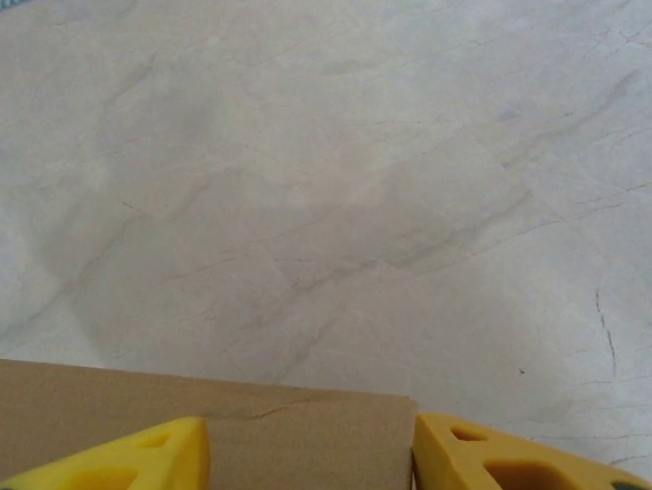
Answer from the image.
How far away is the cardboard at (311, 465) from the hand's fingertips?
6 millimeters
